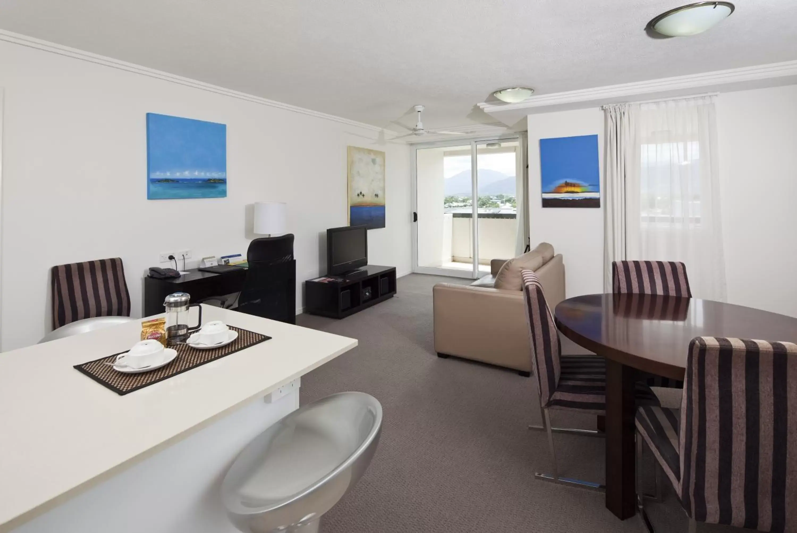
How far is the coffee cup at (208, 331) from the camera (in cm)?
143.8
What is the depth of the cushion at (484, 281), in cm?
425.4
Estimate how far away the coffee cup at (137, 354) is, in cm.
124.1
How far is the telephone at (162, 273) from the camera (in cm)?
340.6
